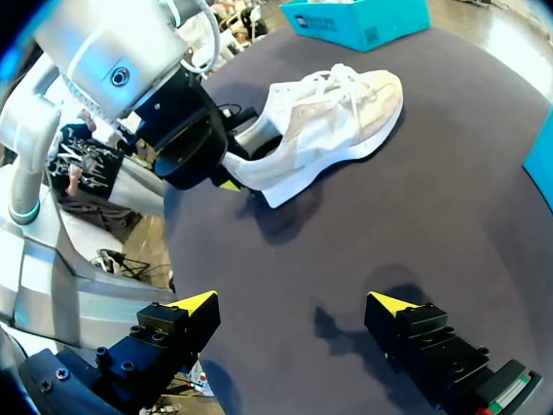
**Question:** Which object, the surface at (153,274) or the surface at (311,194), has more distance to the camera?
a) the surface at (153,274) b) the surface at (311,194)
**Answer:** a

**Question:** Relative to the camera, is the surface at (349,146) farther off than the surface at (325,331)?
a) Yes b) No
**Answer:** a

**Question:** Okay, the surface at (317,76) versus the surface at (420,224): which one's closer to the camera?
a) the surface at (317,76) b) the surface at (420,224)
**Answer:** b

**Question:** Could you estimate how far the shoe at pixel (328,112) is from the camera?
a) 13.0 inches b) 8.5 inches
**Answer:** b

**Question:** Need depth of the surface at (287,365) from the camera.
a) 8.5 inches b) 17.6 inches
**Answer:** a

